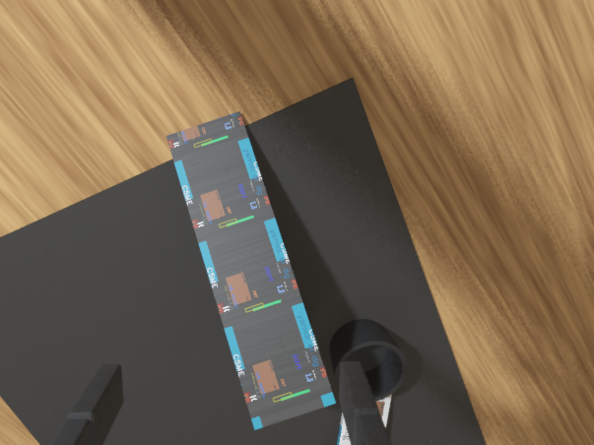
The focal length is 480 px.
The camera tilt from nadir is 22°.
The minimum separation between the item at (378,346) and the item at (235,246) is 0.02 metres.
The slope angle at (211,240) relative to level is 28°.
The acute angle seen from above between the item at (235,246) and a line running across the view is 73°.
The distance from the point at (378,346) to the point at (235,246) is 0.17 metres.
